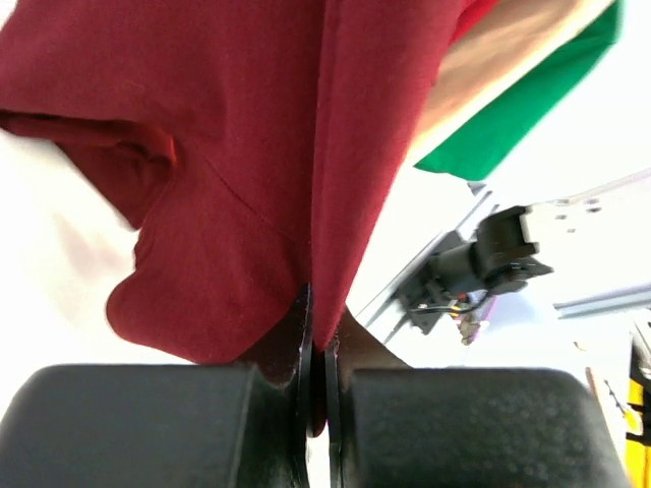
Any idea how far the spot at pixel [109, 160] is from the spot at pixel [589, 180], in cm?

71.8 centimeters

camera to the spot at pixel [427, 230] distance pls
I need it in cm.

58.2 centimeters

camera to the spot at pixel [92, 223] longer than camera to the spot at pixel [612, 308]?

no

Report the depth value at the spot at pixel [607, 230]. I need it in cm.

38.2 centimeters

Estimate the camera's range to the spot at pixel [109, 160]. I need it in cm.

30.6 centimeters

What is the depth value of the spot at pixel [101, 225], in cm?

29.5 centimeters

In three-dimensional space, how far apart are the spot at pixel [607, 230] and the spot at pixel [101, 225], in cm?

45.1 centimeters

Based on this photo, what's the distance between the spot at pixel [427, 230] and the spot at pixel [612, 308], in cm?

42.5 centimeters

